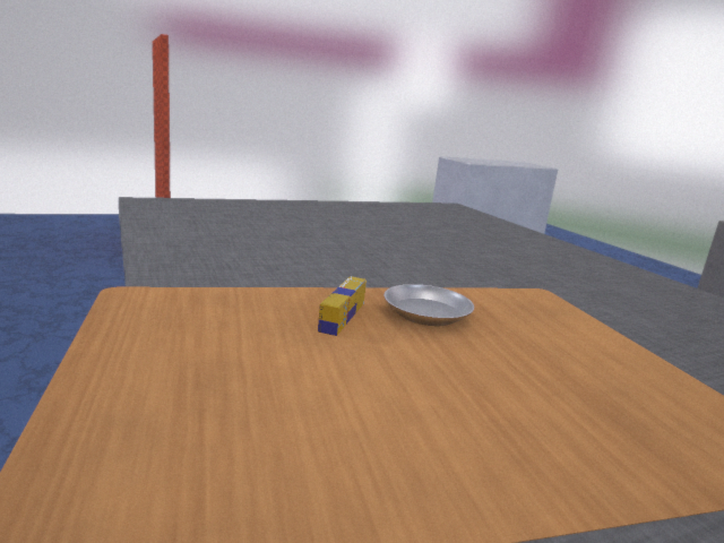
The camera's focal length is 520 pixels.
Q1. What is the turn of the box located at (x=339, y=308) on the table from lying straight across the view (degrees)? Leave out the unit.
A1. 74

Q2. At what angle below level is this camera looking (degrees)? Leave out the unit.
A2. 18

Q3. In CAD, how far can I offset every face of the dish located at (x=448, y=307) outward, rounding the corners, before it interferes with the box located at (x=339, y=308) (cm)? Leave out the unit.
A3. 1.7

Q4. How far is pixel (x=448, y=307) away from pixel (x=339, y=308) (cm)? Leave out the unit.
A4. 12.5

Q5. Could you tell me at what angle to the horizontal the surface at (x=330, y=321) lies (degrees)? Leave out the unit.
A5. 90

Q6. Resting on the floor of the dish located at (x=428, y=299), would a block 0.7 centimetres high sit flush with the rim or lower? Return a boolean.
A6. True

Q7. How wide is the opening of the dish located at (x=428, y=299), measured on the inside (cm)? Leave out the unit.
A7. 7.6

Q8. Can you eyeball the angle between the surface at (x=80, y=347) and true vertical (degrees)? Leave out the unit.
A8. 90

